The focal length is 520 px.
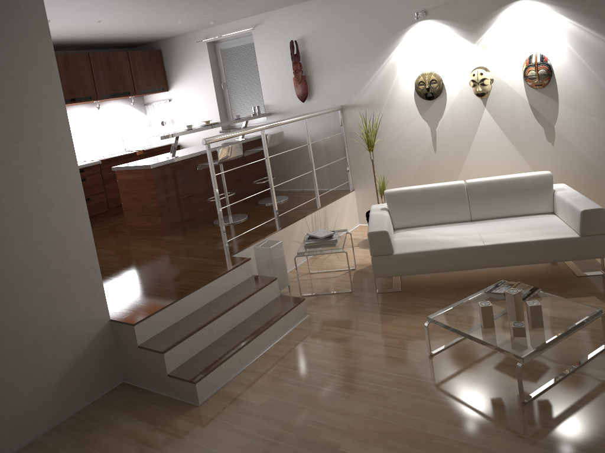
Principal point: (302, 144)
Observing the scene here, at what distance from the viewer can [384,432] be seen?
2.65 m

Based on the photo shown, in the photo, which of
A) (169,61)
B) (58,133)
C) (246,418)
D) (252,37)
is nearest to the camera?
(246,418)

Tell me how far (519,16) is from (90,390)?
4.76 m

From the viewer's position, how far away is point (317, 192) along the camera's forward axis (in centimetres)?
572

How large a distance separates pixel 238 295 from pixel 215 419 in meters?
1.08

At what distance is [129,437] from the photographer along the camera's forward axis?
294 centimetres

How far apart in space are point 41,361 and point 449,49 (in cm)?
449

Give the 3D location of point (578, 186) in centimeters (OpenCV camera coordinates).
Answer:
(264, 41, 495)

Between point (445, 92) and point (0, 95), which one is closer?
point (0, 95)

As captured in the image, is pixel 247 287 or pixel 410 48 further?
pixel 410 48

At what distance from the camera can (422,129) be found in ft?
18.8

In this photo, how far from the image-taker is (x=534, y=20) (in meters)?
4.90

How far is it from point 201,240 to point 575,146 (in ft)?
12.2

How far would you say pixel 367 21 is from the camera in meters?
5.86

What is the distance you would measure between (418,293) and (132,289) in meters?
2.29

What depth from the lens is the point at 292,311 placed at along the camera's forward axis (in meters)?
3.96

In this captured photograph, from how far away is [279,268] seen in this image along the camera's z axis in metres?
4.55

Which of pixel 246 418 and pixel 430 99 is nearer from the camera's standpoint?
pixel 246 418

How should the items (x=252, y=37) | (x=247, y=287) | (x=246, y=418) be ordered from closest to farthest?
(x=246, y=418) → (x=247, y=287) → (x=252, y=37)

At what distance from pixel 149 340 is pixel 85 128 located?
472 centimetres

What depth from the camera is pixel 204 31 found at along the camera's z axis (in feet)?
23.8

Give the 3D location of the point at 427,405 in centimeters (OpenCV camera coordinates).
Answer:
(68, 142, 281)

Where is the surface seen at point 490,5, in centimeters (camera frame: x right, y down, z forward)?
(185, -137, 510)
